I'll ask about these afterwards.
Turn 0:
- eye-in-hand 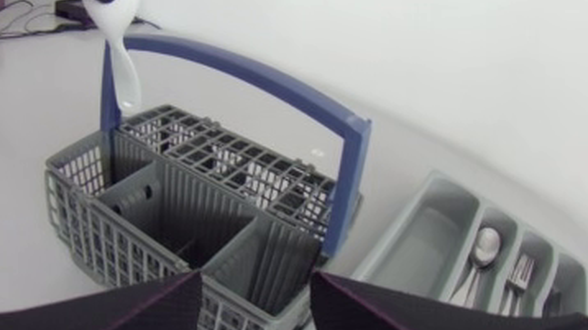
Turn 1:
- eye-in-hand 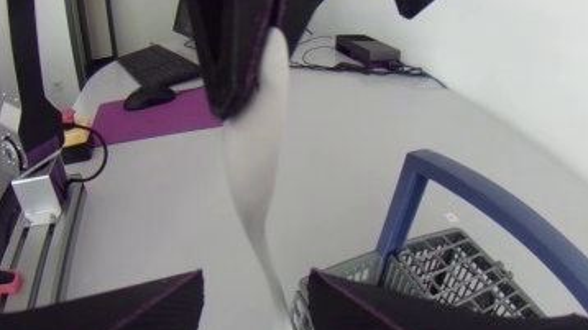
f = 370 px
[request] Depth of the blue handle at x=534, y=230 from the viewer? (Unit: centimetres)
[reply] approximately 13.7 cm
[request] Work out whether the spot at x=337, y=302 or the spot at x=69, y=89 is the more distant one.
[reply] the spot at x=69, y=89
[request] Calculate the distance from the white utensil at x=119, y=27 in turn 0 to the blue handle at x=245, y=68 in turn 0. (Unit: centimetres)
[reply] approximately 8.4 cm
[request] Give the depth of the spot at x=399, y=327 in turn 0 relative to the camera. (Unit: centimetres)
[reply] approximately 6.3 cm
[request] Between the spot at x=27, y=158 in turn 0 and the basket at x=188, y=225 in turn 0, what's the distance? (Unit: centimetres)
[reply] approximately 30.5 cm
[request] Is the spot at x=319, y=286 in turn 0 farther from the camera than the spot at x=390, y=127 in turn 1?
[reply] nope
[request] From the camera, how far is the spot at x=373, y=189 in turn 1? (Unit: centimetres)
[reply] approximately 54.6 cm
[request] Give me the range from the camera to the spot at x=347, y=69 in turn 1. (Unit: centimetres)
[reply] approximately 107.3 cm
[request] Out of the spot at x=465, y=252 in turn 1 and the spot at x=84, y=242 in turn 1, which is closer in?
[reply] the spot at x=465, y=252 in turn 1
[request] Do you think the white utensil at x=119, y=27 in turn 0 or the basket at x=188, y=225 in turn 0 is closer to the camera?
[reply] the white utensil
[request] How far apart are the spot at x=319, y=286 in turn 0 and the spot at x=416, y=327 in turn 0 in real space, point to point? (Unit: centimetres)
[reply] approximately 5.6 cm
